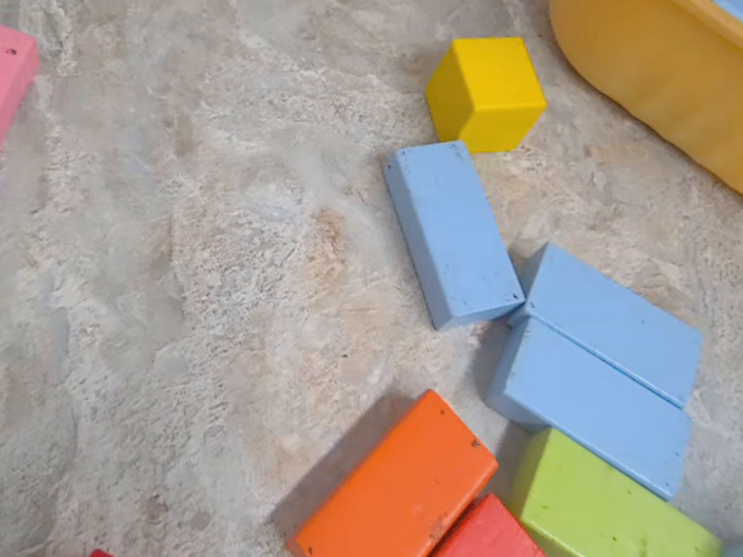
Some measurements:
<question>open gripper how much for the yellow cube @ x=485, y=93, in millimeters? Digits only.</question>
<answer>40</answer>
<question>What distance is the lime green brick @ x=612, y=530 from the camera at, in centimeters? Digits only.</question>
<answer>20.2</answer>
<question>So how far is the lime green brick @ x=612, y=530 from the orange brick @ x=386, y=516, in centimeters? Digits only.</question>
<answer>6.7</answer>
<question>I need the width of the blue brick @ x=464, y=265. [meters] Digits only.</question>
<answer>0.031</answer>
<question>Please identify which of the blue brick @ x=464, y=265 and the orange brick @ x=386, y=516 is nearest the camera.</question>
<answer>orange brick</answer>
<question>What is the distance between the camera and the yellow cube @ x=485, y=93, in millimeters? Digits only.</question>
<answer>243</answer>
